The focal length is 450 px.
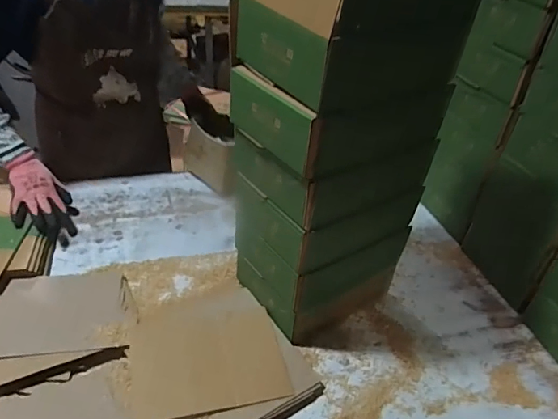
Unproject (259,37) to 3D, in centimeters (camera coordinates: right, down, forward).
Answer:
(-2.5, -22.3, 58.9)

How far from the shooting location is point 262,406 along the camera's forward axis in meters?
0.688

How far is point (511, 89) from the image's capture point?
85.8 centimetres

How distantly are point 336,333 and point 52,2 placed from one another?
79.1 cm

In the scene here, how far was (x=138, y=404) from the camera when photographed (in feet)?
2.225

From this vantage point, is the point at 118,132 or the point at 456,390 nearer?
the point at 456,390

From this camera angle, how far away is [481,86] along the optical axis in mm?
924

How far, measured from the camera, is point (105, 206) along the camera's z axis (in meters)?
1.067

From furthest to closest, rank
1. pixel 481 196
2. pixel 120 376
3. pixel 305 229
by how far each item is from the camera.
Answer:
1. pixel 481 196
2. pixel 120 376
3. pixel 305 229

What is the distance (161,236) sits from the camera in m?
1.009

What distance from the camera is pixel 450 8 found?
562 mm

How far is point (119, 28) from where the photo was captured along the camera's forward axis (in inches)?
35.92

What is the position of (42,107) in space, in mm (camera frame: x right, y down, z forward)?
(-528, -227, 1015)

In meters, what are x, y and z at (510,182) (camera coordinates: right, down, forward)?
(0.449, -0.053, 0.882)

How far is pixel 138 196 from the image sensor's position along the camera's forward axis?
1110mm

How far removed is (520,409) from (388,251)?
12.97 inches

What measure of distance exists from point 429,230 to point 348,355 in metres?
0.450

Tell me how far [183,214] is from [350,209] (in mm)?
530

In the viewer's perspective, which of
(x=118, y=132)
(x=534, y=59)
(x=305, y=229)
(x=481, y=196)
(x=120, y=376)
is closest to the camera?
(x=305, y=229)

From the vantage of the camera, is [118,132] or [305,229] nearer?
[305,229]

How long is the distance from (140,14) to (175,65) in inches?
10.22

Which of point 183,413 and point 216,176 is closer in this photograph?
point 183,413

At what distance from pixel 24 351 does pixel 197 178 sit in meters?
0.591
